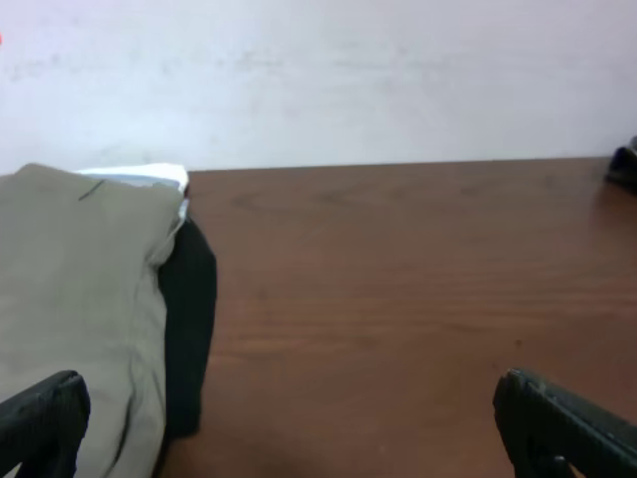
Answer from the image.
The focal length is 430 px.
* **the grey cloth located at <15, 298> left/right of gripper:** left
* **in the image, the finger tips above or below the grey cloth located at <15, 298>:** below
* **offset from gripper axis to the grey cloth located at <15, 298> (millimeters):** left 210, down 109
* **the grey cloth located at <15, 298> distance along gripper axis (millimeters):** 198
